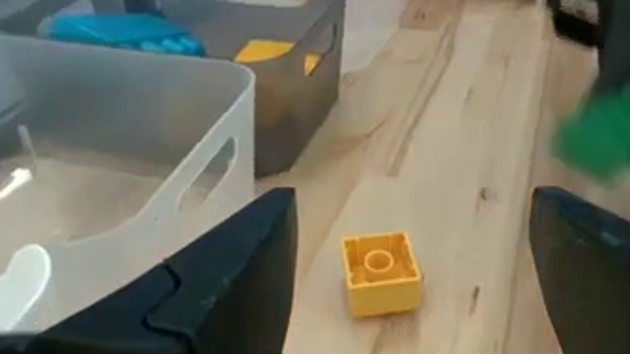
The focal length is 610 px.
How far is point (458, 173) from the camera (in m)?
0.367
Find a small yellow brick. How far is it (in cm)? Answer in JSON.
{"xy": [380, 274], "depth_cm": 27.1}
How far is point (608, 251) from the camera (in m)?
0.080
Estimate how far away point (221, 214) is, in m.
0.290
